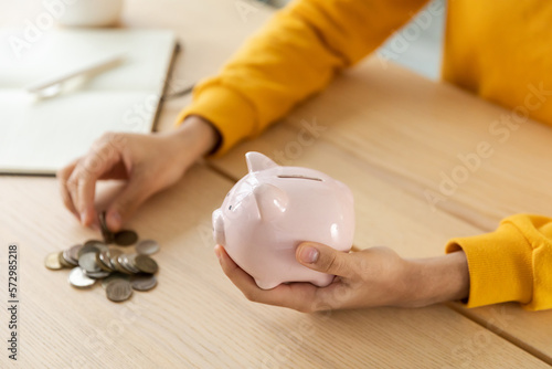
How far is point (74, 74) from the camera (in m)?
1.144
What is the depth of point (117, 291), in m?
0.745
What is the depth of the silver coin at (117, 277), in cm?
76.9
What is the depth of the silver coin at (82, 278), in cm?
75.7
